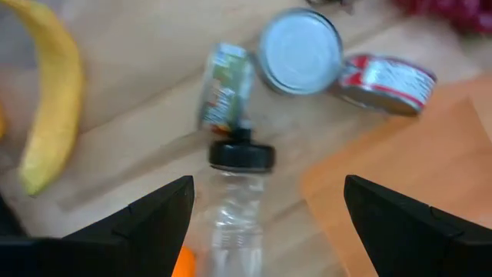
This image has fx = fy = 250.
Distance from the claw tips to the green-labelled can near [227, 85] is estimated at 11 cm.
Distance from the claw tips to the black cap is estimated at 12 cm.
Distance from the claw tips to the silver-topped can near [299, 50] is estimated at 19 cm.
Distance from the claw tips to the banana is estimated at 25 cm.
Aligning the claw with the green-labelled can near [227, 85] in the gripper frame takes 3 cm to the left and 3 cm up.
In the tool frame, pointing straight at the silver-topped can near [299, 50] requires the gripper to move up.
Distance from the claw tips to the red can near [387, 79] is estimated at 17 cm.
